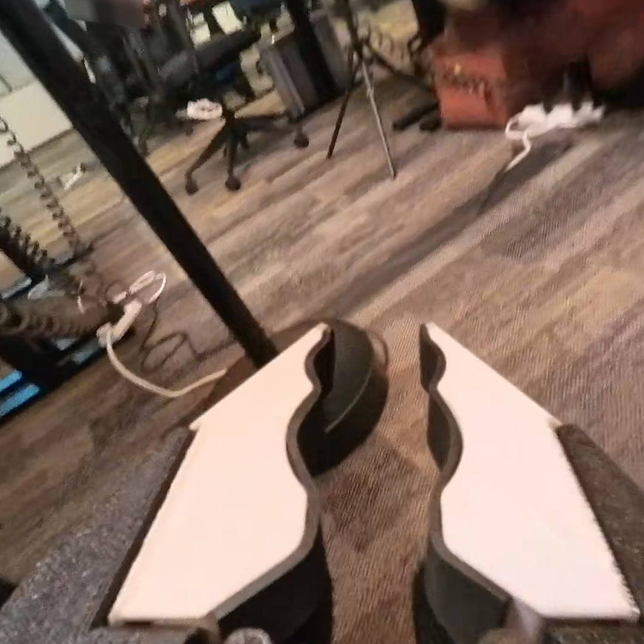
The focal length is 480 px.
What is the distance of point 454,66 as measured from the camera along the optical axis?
5.349 ft

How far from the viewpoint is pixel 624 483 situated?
0.238ft

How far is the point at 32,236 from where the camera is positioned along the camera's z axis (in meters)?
3.62

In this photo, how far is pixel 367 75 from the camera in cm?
176.8

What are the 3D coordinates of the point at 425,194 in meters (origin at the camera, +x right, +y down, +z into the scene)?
(0.333, -0.377, 1.509)

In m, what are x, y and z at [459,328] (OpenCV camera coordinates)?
(0.288, 0.018, 0.961)

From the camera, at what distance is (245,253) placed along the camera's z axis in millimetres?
1773

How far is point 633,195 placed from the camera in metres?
1.04

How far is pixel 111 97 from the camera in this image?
4022 millimetres

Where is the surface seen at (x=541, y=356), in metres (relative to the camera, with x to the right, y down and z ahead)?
(0.393, 0.063, 0.807)

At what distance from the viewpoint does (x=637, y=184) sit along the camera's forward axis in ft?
3.51

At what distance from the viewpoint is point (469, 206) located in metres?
1.33

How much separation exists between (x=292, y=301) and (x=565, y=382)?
782mm
